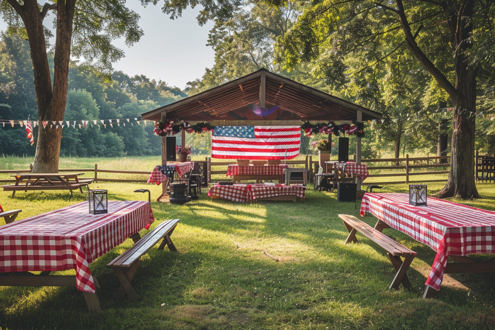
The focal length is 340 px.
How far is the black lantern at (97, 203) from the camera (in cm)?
393.0
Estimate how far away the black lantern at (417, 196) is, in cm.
441.4
